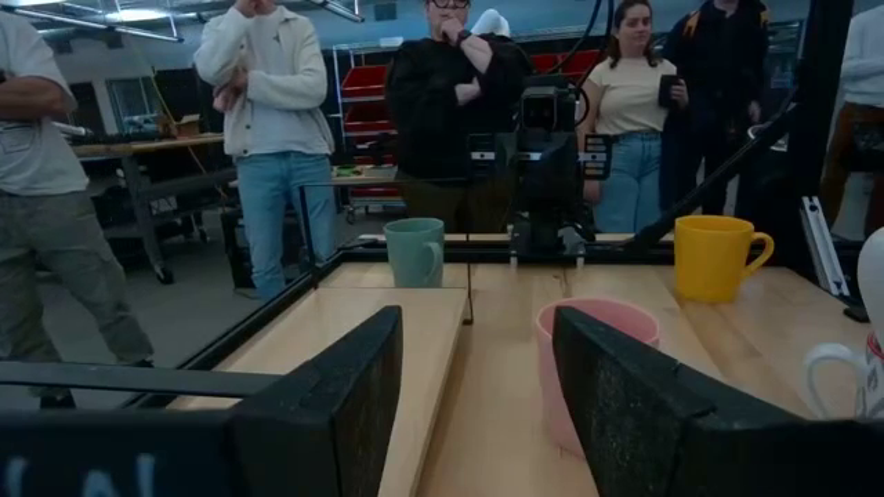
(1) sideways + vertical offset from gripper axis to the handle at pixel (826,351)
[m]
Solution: 0.239 m right and 0.104 m down
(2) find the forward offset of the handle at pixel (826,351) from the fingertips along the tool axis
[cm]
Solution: 15.5 cm
